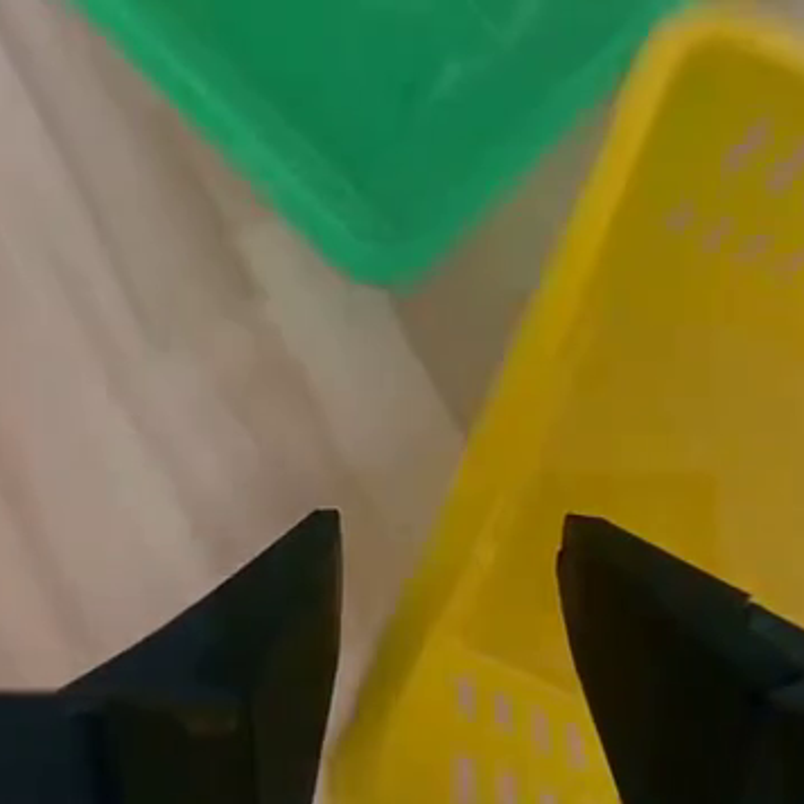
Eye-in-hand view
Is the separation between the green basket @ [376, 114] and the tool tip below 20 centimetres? yep
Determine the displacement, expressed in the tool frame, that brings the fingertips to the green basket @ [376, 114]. 1.4 centimetres to the left, 6.0 centimetres up, 6.4 centimetres forward
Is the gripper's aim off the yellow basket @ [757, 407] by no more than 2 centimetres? nope
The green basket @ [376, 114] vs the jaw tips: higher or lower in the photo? higher
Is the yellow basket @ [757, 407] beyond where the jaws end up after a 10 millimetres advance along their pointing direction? yep
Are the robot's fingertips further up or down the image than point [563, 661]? up
